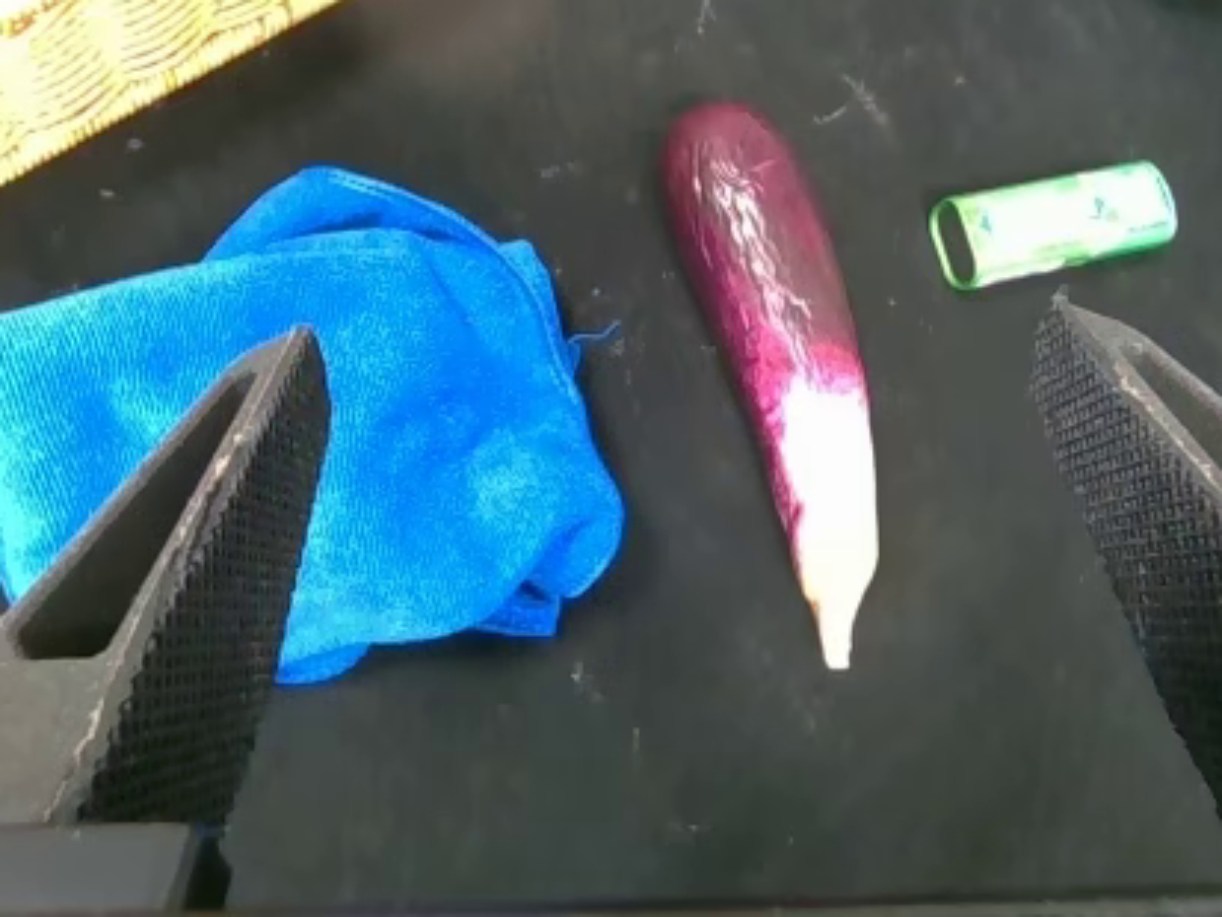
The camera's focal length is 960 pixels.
The width across the eggplant works out to 0.035 m.
End to end, the eggplant spans about 0.151 m.
The estimated distance from the cloth at [436, 439] to the eggplant at [776, 338] is 0.101 m.
